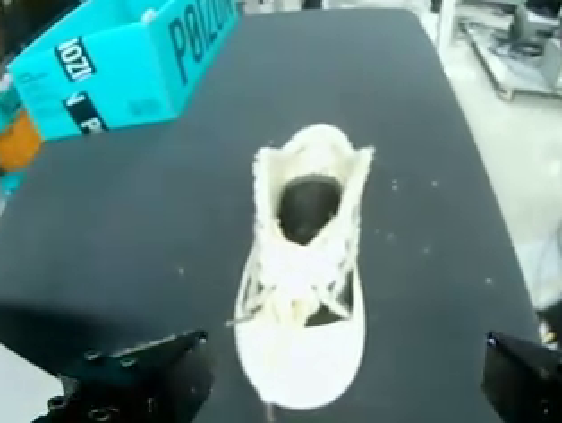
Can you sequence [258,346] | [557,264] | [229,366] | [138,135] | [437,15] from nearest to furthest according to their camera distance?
[258,346] → [229,366] → [138,135] → [557,264] → [437,15]

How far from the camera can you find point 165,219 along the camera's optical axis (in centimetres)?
39.5

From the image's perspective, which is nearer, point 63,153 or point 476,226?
point 476,226

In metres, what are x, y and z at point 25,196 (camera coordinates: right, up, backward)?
(-0.376, 0.020, -0.461)

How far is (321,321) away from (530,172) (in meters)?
1.49

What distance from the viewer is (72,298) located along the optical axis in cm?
34.3

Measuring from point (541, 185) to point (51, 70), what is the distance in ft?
5.30

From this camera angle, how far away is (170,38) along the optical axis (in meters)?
0.48

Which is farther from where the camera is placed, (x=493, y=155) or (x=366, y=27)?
(x=493, y=155)

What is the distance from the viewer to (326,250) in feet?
0.82

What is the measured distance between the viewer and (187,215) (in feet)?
1.30

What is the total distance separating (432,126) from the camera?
1.463 feet

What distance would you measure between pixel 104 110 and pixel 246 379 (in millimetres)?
427

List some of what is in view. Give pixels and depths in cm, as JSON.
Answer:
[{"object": "shoe", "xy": [303, 267], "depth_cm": 24.6}]

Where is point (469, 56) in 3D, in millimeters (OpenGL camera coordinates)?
(1135, 969, -1988)

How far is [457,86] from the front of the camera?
1.77 m

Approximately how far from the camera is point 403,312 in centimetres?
29.3

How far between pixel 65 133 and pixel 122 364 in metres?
0.58
